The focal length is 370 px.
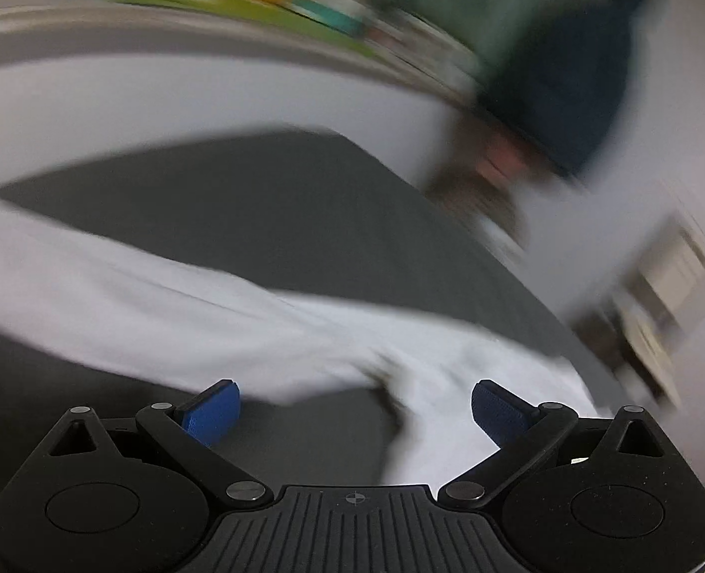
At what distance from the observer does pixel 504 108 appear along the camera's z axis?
3.557ft

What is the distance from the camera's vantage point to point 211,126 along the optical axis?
0.445 meters

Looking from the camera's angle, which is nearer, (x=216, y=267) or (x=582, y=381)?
(x=216, y=267)

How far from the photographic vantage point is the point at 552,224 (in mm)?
1591

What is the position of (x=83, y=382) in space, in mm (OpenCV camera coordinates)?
(-170, 60, 190)

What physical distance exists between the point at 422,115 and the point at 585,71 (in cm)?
61.1

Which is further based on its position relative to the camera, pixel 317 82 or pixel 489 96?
pixel 489 96

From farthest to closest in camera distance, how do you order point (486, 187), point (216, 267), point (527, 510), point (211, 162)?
point (486, 187) > point (211, 162) > point (216, 267) > point (527, 510)

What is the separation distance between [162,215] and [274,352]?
167mm

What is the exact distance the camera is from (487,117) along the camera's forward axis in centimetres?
112.5

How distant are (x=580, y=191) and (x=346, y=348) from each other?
5.375 feet

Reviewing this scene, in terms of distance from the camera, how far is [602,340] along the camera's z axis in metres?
1.278

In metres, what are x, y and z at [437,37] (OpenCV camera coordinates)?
(0.261, -0.765, 0.961)

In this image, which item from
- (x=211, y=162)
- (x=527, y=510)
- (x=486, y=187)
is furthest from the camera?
(x=486, y=187)

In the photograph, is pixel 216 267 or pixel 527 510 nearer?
pixel 527 510

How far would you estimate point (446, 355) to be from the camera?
0.370 meters

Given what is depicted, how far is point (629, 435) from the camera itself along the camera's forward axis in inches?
2.94

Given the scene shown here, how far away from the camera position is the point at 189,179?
36.5 cm

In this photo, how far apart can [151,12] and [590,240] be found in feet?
6.036

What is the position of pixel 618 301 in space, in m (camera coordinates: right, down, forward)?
(1.217, 0.063, 1.425)

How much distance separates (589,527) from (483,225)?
62.99 inches

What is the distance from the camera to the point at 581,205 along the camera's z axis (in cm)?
149.5

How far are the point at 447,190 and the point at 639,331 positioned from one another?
1095 millimetres
